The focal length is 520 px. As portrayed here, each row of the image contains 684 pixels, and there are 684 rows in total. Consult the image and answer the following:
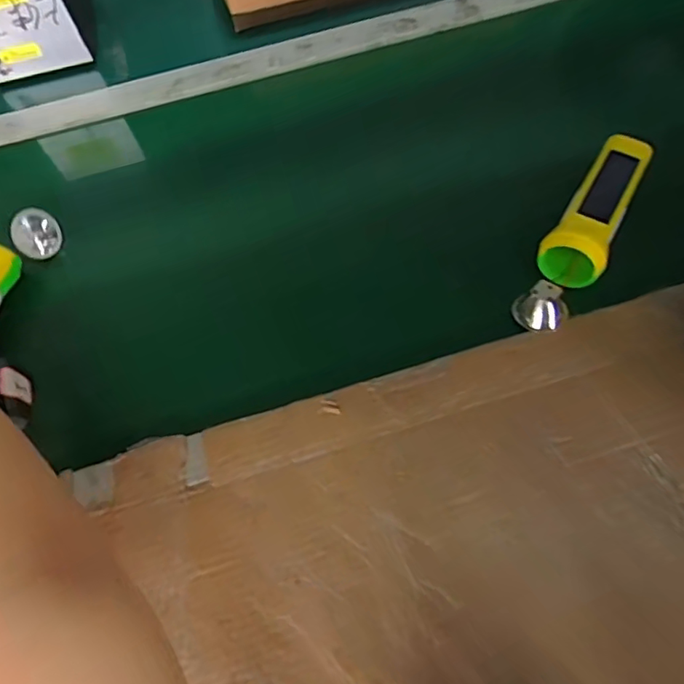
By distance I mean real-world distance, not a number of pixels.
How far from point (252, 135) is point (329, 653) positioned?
2.449ft

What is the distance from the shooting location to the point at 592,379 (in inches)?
16.02

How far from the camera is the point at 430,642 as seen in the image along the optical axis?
0.345 m

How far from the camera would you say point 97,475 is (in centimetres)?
40.8

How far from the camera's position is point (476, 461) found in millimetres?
396

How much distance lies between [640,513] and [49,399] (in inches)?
19.48

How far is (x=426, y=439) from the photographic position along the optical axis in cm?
40.6

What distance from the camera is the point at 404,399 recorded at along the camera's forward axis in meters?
0.418

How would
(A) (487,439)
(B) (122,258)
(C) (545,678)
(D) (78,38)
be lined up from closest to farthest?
1. (C) (545,678)
2. (A) (487,439)
3. (D) (78,38)
4. (B) (122,258)

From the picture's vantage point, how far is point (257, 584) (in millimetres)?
366

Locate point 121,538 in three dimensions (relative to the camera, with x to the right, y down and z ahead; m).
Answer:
(-0.162, 0.144, 0.380)

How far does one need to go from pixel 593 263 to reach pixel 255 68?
43.7cm

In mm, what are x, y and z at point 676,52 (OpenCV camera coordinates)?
(416, -360, 645)

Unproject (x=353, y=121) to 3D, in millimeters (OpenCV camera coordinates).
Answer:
(16, -313, 736)

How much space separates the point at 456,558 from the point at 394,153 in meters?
0.533

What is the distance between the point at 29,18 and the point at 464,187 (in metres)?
0.518

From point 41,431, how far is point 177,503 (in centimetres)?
16.4

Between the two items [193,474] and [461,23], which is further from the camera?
[461,23]

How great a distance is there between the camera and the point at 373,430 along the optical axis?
41.0 cm

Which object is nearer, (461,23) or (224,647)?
(224,647)

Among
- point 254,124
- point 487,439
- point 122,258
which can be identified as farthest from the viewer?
point 122,258

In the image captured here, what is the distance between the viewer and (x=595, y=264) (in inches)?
16.48
